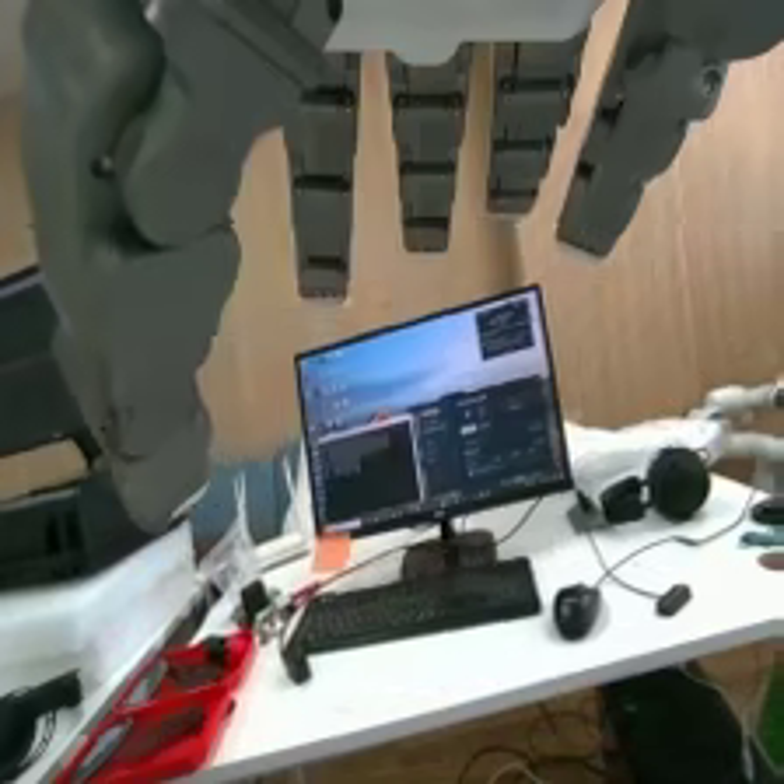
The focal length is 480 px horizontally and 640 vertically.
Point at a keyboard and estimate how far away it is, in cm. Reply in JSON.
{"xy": [509, 589], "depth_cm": 82.2}
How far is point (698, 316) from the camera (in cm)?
256.9
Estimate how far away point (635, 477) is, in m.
1.039
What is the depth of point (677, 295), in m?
2.533
